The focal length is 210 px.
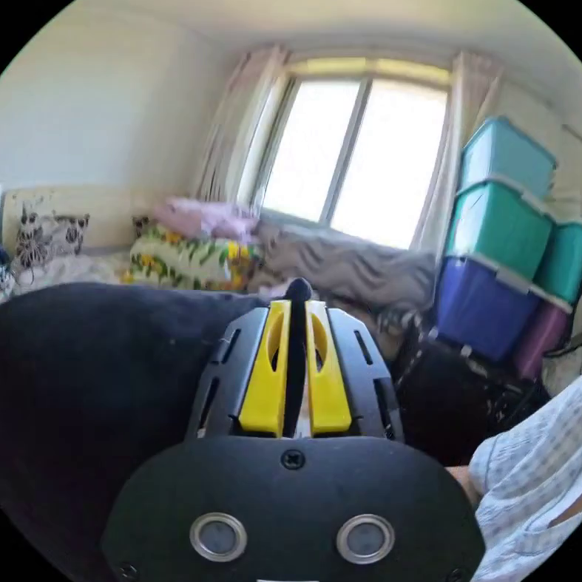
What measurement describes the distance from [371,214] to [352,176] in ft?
1.11

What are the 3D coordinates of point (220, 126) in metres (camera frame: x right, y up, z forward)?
(-0.674, 1.524, 1.516)

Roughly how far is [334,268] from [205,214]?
33.75 inches

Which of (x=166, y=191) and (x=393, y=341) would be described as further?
(x=166, y=191)

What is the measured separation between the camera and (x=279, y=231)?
4.490 ft

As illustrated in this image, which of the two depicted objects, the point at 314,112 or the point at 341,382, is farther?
the point at 314,112

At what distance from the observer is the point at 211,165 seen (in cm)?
163.3

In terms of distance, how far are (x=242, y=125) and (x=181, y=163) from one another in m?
0.76

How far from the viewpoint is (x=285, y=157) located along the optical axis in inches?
64.80

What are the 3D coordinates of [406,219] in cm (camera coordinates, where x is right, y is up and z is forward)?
(82.1, 51.9, 129.7)

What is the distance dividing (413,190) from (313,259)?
92.2 centimetres

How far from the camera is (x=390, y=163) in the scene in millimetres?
1261

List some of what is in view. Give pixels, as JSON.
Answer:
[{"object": "window", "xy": [355, 157]}, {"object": "pants", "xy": [89, 379]}]

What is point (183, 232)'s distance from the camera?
1.24 metres

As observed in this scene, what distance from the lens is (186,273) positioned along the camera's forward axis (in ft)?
3.92

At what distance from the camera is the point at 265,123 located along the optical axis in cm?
152.5

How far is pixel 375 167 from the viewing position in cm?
132.2

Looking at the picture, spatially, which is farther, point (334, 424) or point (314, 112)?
point (314, 112)
